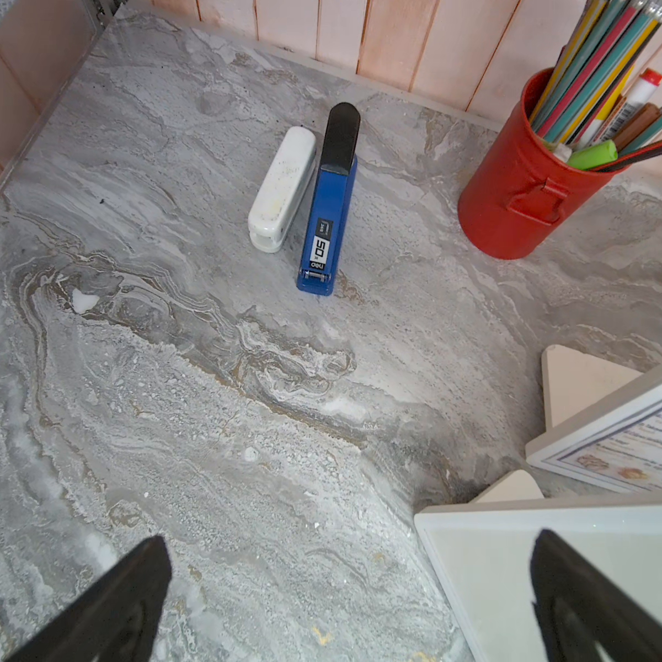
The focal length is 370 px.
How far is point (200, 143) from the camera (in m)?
0.354
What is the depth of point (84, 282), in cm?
30.3
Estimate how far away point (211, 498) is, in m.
0.273
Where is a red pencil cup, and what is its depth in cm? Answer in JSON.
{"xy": [524, 191], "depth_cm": 28.6}
